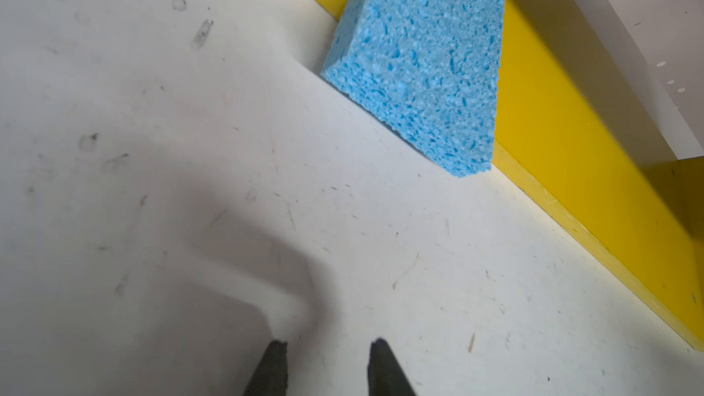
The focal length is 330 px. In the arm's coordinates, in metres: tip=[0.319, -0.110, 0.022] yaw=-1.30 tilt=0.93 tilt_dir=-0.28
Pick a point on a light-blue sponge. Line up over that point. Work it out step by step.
Light-blue sponge: pixel (424, 38)
Where the gripper would land: (305, 345)
Error right in the image ~ 0.032 m
Error up in the image ~ 0.099 m
Image right, in the arm's axes = (cos(yaw), sin(yaw)) = (cos(-1.30), sin(-1.30)) = (0.267, -0.964)
Image up, in the arm's axes = (-sin(yaw), cos(yaw)) = (0.964, 0.267)
Move = error right * image right + error up * image up = 0.032 * (0.267, -0.964) + 0.099 * (0.964, 0.267) = (0.104, -0.004) m
Target = tip + move = (0.319, -0.110) + (0.104, -0.004) = (0.423, -0.114) m
Distance to move = sqrt(0.104**2 + (-0.004)**2) = 0.104 m
Lined up before moving (within 0.02 m)? 0.104 >= 0.02, so no
